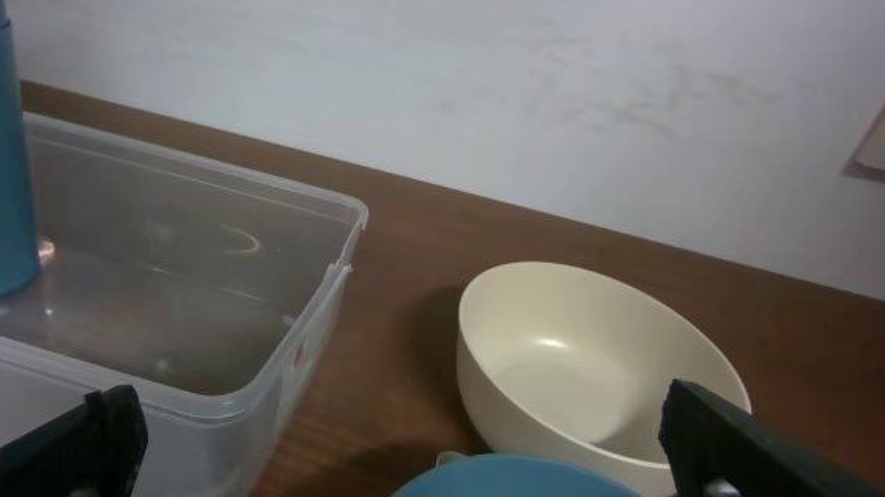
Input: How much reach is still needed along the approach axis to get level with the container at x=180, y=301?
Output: Around 239mm
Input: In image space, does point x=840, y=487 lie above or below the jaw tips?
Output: Below
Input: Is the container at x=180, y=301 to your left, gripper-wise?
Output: Yes
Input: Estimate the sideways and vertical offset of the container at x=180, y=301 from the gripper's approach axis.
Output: Left 153mm, down 131mm
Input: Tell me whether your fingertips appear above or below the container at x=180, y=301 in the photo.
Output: Below
